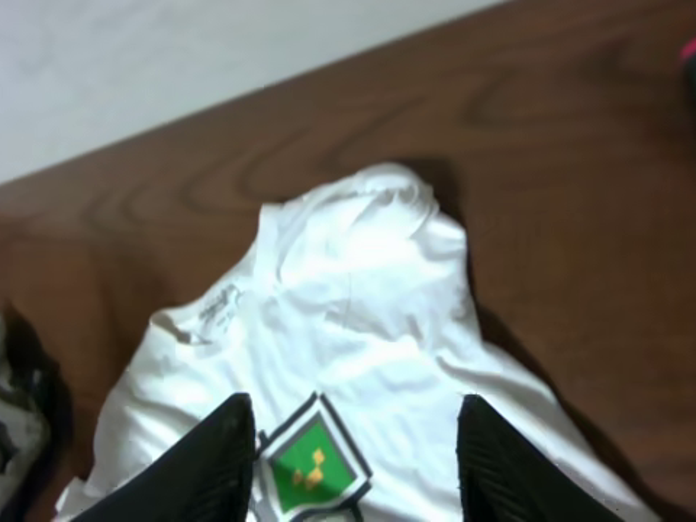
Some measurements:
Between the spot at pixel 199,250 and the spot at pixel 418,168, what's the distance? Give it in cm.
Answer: 24.9 cm
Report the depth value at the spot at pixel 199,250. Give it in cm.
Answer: 49.0 cm
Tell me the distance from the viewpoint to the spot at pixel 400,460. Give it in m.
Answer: 0.324 m
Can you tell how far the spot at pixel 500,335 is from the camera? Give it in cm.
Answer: 30.6 cm
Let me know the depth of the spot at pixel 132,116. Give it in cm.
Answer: 56.4 cm
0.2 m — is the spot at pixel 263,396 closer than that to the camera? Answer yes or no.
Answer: No
